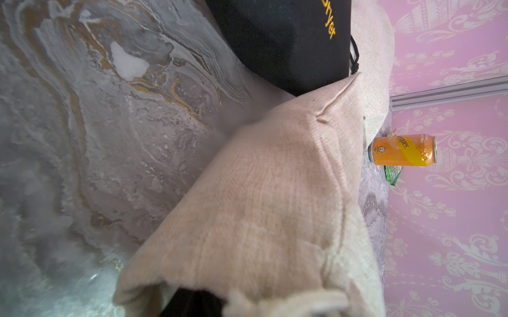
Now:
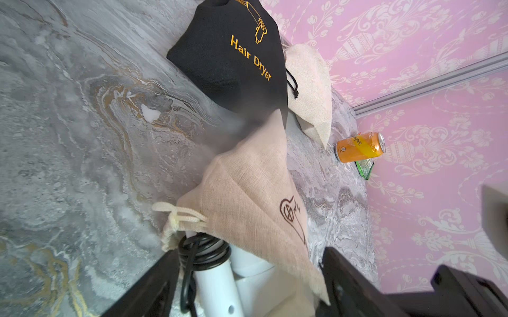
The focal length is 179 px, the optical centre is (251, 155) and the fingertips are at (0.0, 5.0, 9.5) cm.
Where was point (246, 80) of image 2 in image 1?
[306, 27]
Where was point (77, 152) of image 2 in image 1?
out of view
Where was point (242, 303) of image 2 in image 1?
out of view
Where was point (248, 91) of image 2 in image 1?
[303, 50]
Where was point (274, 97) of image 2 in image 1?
[334, 68]
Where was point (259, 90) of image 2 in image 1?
[317, 52]
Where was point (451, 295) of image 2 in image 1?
out of view
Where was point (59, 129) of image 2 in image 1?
out of view
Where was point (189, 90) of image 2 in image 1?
[202, 32]
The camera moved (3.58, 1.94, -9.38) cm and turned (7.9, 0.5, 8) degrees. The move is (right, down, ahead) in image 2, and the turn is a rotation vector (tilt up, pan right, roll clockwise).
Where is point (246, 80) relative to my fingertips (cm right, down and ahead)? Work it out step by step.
Match in image 1: (306, 27)
Lens distortion: small
Without the rotation = (306, 27) rotated by (-7.9, -0.5, -8) degrees = (285, 56)
Parallax in x = 285 − 246 = 39 px
Pixels from centre = 285 − 251 = 34 px
Depth = (focal length × move right − pixels from centre × move ahead) ÷ parallax = (179 × 3.58 − 34 × (-9.38)) ÷ 39 = (640.82 − (-318.92)) ÷ 39 = 959.74 ÷ 39 = 24.6 cm
Right of the camera ≈ -0.7 cm
Down from the camera ≈ -9.8 cm
From the fingertips = (right, down, depth) − fingertips = (-0.7, -9.8, 24.6) − (0.0, 5.0, 9.5) = (-0.7, -14.8, 15.1) cm
Would the fingertips close on that exact spot? no
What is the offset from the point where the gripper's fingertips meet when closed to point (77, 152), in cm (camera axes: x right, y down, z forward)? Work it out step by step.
Match in image 1: out of view, so can't triangulate
Depth ≈ 16.3 cm
Right of the camera ≈ -16.0 cm
Down from the camera ≈ -0.3 cm
From the fingertips = (right, down, depth) − fingertips = (-16.0, -0.3, 16.3) − (0.0, 5.0, 9.5) = (-16.0, -5.3, 6.8) cm
Would the fingertips close on that exact spot? no
